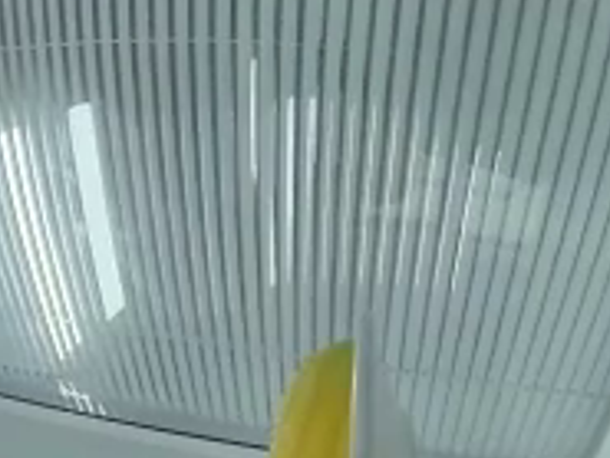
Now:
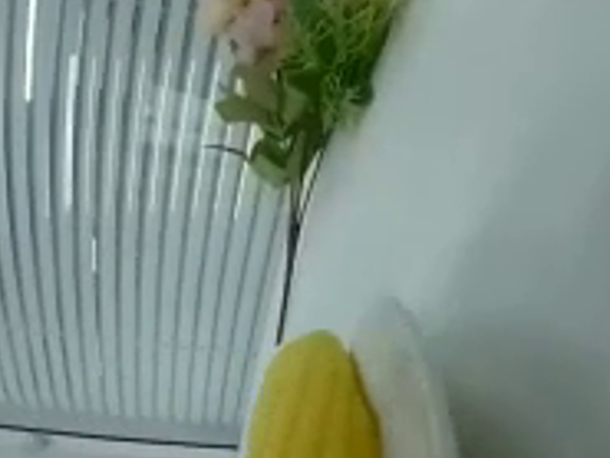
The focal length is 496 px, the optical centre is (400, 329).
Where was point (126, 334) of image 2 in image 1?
[501, 378]
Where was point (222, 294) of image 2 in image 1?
[599, 340]
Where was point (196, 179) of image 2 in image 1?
[597, 234]
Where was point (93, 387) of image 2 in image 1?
[453, 428]
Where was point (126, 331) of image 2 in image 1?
[502, 374]
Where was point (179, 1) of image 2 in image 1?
[603, 76]
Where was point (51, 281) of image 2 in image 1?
[443, 327]
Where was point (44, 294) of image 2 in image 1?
[433, 339]
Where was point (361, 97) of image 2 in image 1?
out of view
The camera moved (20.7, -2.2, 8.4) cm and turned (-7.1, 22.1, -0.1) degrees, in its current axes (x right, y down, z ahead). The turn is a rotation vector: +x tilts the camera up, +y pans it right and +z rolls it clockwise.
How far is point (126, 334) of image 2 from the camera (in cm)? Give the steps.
Same point in image 1: (501, 378)
Lens distortion: too large to triangulate
Estimated depth ≈ 54.6 cm
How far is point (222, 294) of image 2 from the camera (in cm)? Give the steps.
Same point in image 1: (599, 340)
Lens distortion: too large to triangulate
Estimated depth ≈ 54.6 cm
